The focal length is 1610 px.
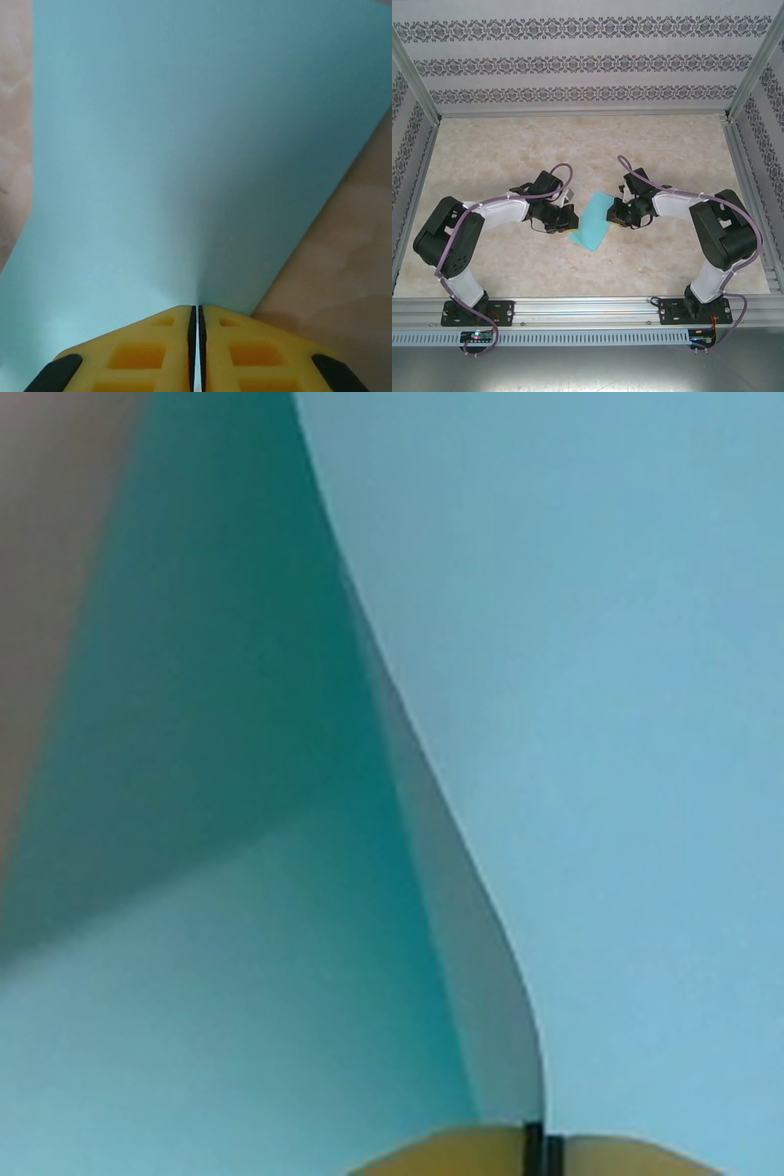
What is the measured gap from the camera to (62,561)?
3.87 inches

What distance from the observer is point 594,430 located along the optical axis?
11.9 centimetres

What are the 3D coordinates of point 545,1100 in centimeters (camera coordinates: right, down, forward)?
(1.4, 2.8, 14.7)

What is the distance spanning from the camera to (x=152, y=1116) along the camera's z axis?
121 mm

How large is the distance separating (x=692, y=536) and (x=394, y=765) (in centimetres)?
3.2

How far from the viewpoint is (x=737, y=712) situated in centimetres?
14.3

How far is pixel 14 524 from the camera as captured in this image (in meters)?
0.096

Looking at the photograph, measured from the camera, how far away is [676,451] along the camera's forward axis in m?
0.125

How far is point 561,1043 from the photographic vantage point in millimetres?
147

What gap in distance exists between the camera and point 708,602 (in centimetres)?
13.5

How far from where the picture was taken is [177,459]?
0.100 metres

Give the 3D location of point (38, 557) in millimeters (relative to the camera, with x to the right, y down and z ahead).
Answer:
(-21, -14, 97)

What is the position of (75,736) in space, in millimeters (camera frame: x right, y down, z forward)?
(-20, -3, 104)

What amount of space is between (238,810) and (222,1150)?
29mm
